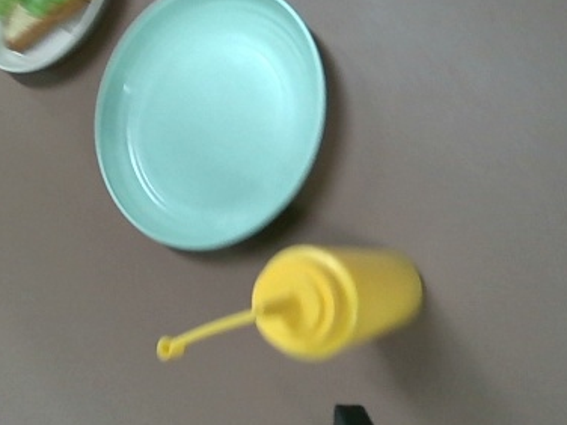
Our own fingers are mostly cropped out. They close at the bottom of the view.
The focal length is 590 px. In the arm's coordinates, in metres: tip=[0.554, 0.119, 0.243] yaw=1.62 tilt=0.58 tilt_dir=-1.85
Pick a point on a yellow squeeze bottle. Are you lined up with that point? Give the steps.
Yellow squeeze bottle: pixel (324, 300)
Where the gripper would land: (300, 355)
Offset right in the picture ≈ 0.011 m
Offset up in the picture ≈ 0.023 m
Picture right, in the arm's axes = (cos(yaw), sin(yaw)) = (cos(1.62), sin(1.62)) = (-0.049, 0.999)
Picture up, in the arm's axes = (-sin(yaw), cos(yaw)) = (-0.999, -0.049)
Move = offset right × picture right + offset up × picture up = 0.011 × (-0.049, 0.999) + 0.023 × (-0.999, -0.049) = (-0.024, 0.010) m
Goal = tip + move = (0.554, 0.119) + (-0.024, 0.010) = (0.530, 0.129) m
Length of the move = √((-0.024)² + 0.010²) = 0.026 m
Lined up (within 0.02 m)? 0.026 ≥ 0.02, so no
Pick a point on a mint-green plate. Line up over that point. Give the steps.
Mint-green plate: pixel (210, 112)
Where the gripper would land: (300, 355)
Offset right in the picture ≈ -0.129 m
Offset up in the picture ≈ 0.148 m
Picture right, in the arm's axes = (cos(yaw), sin(yaw)) = (cos(1.62), sin(1.62)) = (-0.049, 0.999)
Picture up, in the arm's axes = (-sin(yaw), cos(yaw)) = (-0.999, -0.049)
Move = offset right × picture right + offset up × picture up = -0.129 × (-0.049, 0.999) + 0.148 × (-0.999, -0.049) = (-0.142, -0.136) m
Goal = tip + move = (0.554, 0.119) + (-0.142, -0.136) = (0.412, -0.017) m
Length of the move = √((-0.142)² + (-0.136)²) = 0.197 m
Lined up before moving (within 0.02 m)? 0.197 ≥ 0.02, so no
